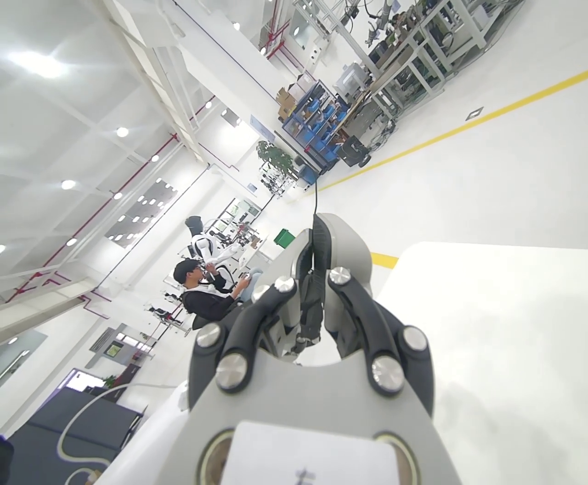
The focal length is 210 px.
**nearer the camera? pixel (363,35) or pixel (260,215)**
pixel (363,35)

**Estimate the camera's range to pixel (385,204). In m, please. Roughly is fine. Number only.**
2.2

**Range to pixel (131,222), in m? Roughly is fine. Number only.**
6.1

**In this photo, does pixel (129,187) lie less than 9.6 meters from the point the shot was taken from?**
yes

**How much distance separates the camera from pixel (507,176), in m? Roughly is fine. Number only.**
1.3

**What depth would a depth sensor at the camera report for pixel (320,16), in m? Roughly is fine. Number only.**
3.3

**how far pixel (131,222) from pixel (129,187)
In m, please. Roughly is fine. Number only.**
1.0

